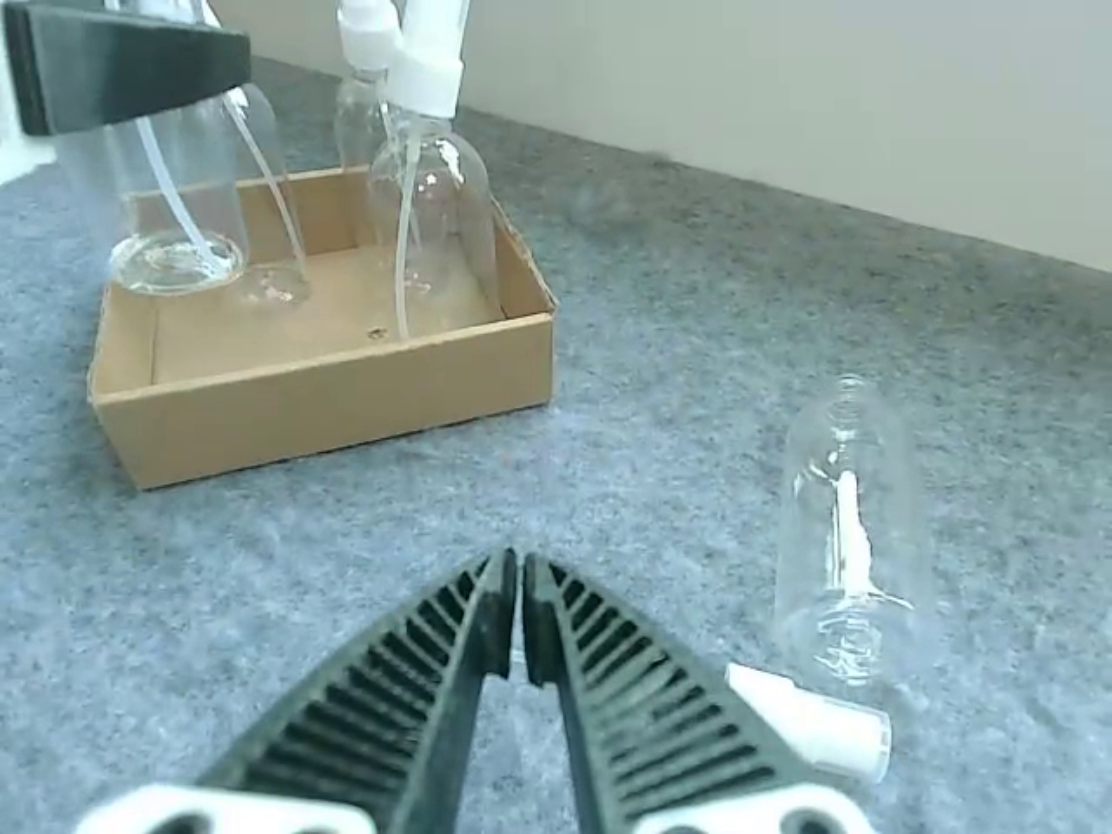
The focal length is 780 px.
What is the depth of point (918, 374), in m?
0.319
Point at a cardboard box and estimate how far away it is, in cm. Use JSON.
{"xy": [195, 398], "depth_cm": 24.8}
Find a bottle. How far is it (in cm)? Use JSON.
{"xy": [855, 582], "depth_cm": 24.1}
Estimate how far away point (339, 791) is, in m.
0.077
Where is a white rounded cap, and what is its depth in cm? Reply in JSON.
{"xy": [843, 737], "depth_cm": 19.1}
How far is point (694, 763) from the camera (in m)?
0.083
